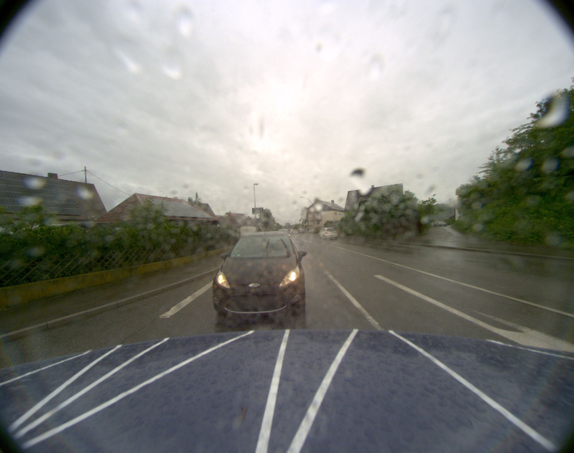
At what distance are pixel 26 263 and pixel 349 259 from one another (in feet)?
35.1

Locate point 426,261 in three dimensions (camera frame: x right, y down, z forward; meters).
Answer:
(6.08, 1.42, 8.88)

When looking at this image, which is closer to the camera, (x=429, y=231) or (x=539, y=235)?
(x=539, y=235)

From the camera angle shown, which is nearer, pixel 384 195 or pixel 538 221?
pixel 538 221

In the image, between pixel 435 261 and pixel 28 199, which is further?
pixel 28 199

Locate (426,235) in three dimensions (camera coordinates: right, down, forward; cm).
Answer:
(1389, 65, 2017)

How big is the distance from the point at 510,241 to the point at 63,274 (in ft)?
65.1

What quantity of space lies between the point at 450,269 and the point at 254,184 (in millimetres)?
24599

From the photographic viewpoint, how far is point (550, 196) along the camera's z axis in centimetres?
1256

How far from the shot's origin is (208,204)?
55068 millimetres

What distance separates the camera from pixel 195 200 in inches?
1748

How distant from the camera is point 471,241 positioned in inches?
558

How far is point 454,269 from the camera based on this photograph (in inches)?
280

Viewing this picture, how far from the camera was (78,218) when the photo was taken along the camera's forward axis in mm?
21529

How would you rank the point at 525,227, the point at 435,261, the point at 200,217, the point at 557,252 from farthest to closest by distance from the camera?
the point at 200,217 > the point at 525,227 > the point at 557,252 > the point at 435,261

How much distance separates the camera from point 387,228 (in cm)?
2158

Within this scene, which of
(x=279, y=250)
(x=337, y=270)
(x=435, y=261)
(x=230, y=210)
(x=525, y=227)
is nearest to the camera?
(x=279, y=250)

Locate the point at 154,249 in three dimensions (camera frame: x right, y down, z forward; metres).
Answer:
(-5.00, 0.77, 7.53)

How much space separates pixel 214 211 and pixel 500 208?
53476 mm

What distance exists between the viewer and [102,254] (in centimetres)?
606

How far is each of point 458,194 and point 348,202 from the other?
1966 cm

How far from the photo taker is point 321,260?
386 inches

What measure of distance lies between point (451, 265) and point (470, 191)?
19.9 meters
